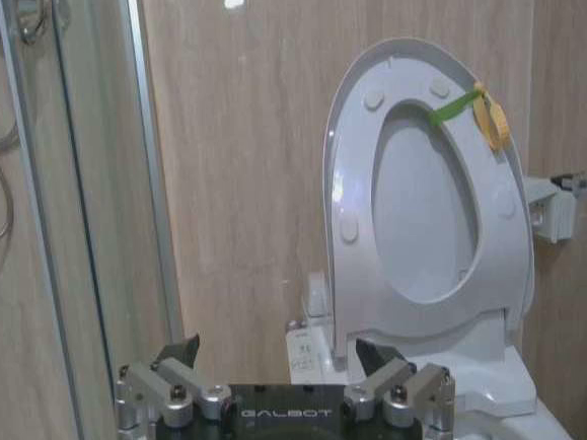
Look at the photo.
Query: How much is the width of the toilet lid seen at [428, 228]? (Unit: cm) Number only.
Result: 37.3
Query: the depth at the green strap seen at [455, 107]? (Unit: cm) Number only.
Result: 63.8
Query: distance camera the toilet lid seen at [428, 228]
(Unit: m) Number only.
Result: 0.689
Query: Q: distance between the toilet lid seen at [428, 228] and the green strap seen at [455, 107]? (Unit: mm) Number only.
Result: 185
